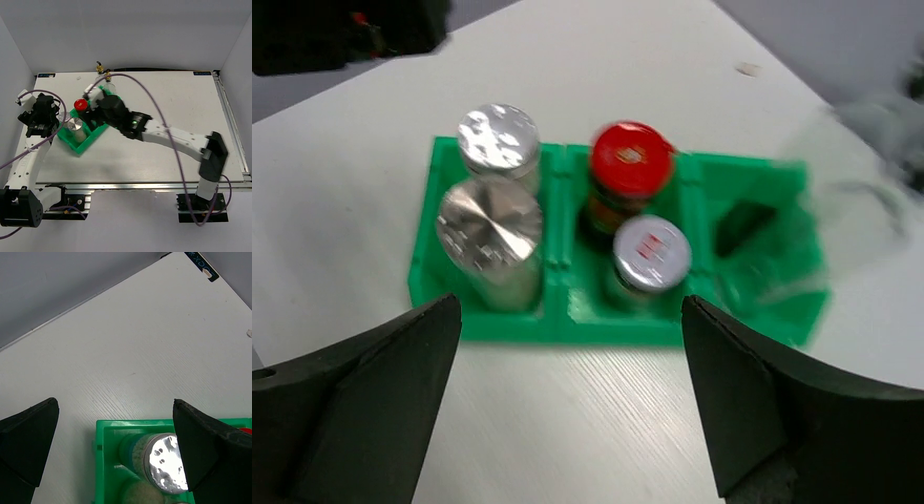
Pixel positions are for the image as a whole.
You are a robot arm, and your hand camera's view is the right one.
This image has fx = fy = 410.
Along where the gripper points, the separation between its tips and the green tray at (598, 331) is 0.097 metres.
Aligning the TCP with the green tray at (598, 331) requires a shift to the right.
